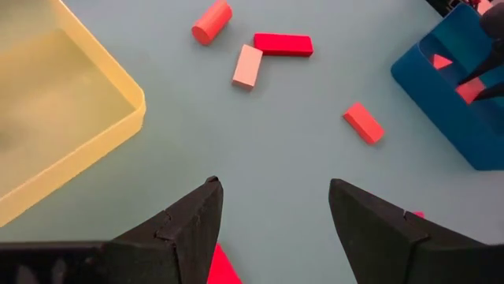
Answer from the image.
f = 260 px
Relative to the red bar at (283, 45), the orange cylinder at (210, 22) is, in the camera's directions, 4.0 in to the left, 0.7 in up and 1.3 in back.
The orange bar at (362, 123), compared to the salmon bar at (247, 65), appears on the right side in the image.
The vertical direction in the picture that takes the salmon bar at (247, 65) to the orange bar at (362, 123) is down.
